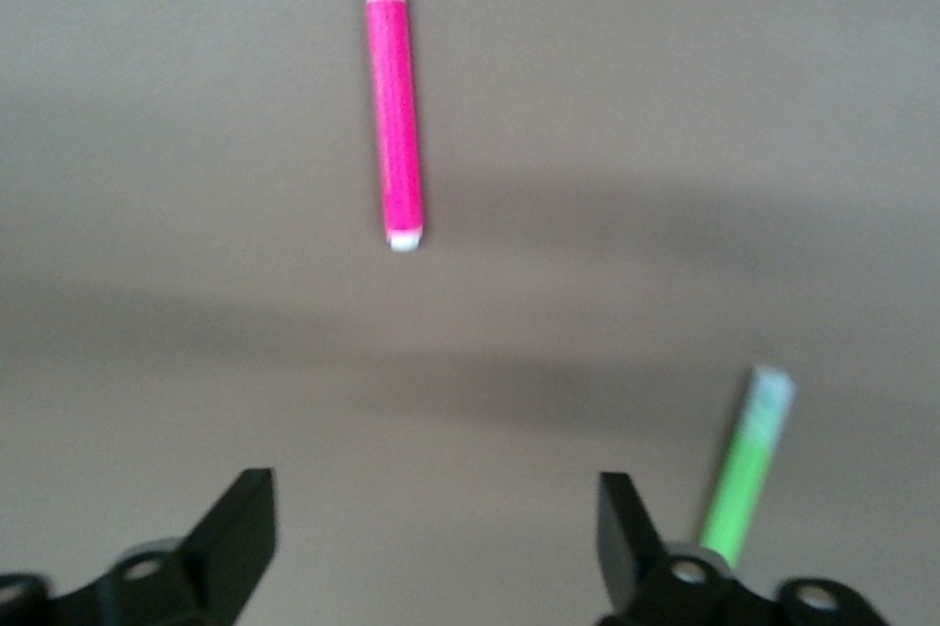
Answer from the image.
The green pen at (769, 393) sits 29.9 centimeters from the camera.
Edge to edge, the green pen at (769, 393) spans 2.1 centimeters.
